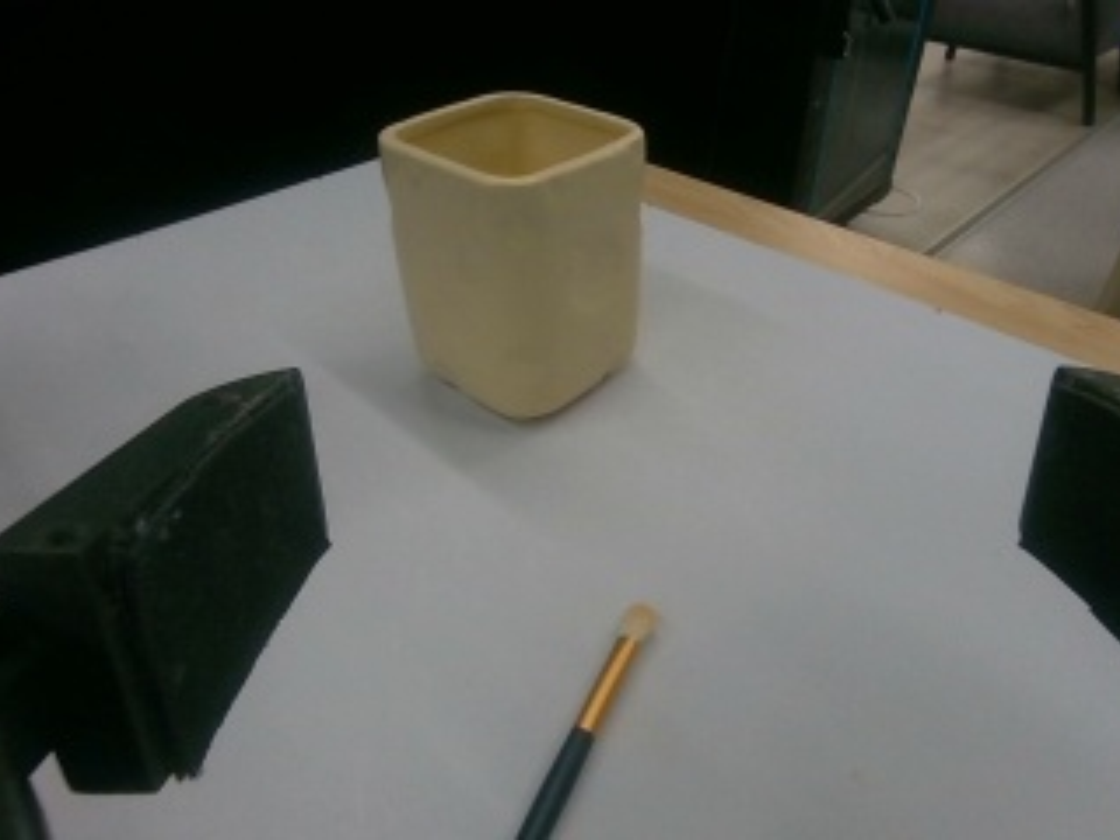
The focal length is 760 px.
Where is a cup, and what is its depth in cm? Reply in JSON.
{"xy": [512, 323], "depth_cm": 29.3}
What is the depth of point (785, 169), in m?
1.521
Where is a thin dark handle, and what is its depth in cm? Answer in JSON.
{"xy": [565, 768], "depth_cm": 20.8}
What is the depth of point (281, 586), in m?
0.082
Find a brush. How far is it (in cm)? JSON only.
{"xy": [638, 621], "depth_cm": 24.6}
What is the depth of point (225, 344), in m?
0.375
